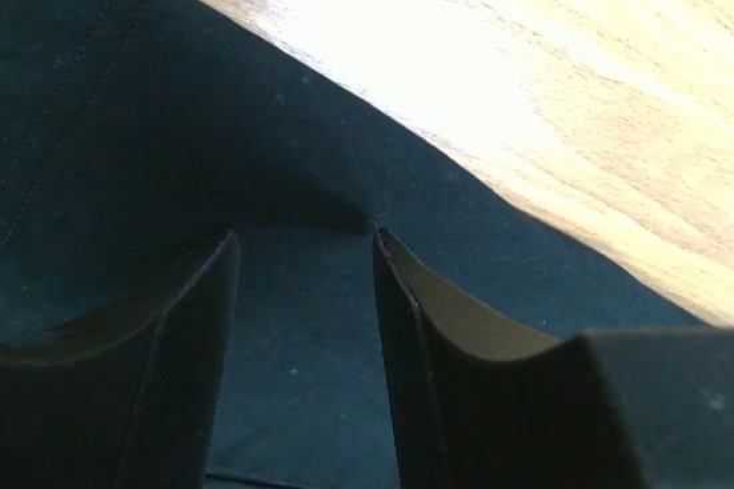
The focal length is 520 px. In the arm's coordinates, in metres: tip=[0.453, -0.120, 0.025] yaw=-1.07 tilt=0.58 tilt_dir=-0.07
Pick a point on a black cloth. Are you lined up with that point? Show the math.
Black cloth: pixel (123, 123)
Going straight down, the gripper lands at: (292, 228)
Gap right in the picture ≈ -0.043 m
Gap up in the picture ≈ 0.037 m
Picture right, in the arm's axes = (cos(yaw), sin(yaw)) = (cos(-1.07), sin(-1.07)) = (0.480, -0.877)
Picture up, in the arm's axes = (-sin(yaw), cos(yaw)) = (0.877, 0.480)
Move = gap right × picture right + gap up × picture up = -0.043 × (0.480, -0.877) + 0.037 × (0.877, 0.480) = (0.012, 0.055) m
Goal = tip + move = (0.453, -0.120) + (0.012, 0.055) = (0.465, -0.065) m
Distance to move = √(0.012² + 0.055²) = 0.056 m
Lined up (within 0.02 m)? 0.056 ≥ 0.02, so no
